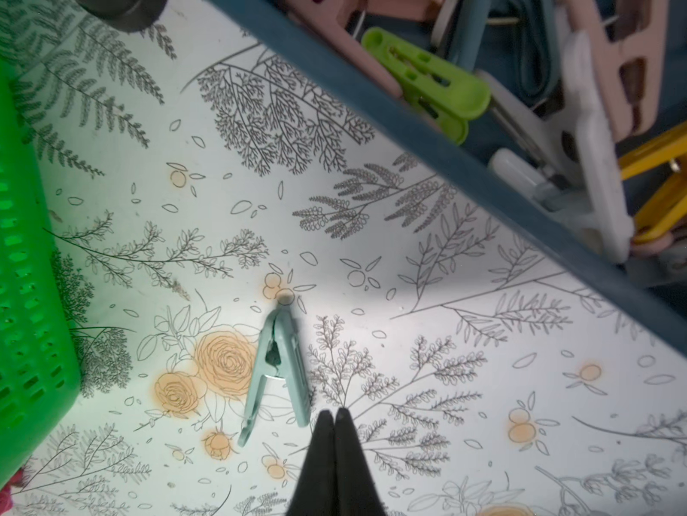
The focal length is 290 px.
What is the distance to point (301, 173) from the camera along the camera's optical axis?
12.8 centimetres

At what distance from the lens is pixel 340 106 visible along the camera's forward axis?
0.12 metres

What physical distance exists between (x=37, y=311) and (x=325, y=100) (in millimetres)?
167

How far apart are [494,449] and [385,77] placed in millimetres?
173

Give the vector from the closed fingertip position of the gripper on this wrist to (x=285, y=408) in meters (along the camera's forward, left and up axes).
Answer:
(0.066, 0.029, -0.028)

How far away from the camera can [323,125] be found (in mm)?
122

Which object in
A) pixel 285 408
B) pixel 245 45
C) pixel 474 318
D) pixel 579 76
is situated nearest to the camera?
pixel 579 76

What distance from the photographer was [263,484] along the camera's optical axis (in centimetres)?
17.7

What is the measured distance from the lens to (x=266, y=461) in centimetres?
17.2

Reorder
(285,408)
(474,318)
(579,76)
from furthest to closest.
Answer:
1. (285,408)
2. (474,318)
3. (579,76)

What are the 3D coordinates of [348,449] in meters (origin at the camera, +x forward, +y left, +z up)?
(0.075, -0.001, -0.047)

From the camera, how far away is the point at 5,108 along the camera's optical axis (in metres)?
0.12

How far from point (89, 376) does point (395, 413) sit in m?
0.18

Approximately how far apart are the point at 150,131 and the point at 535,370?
0.21 metres

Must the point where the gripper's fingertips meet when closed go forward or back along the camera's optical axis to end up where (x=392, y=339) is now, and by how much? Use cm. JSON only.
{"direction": "forward", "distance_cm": 4.9}

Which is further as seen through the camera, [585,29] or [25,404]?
[25,404]

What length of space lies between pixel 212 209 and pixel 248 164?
0.090 ft

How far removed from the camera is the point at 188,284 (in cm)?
14.7

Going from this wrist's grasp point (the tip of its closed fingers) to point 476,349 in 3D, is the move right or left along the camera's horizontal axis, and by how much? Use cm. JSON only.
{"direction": "right", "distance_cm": 6.7}

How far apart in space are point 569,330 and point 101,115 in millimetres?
232

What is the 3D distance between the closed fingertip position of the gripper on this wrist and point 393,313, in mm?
59

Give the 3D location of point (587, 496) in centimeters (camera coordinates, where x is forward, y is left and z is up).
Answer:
(15.6, -12.7, -11.7)

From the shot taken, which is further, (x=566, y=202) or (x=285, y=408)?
(x=285, y=408)

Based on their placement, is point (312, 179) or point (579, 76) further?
point (312, 179)

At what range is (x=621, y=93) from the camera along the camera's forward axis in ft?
0.32

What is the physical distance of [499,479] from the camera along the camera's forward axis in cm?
15.9

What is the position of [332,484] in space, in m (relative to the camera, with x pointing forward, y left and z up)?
(0.065, 0.003, -0.048)
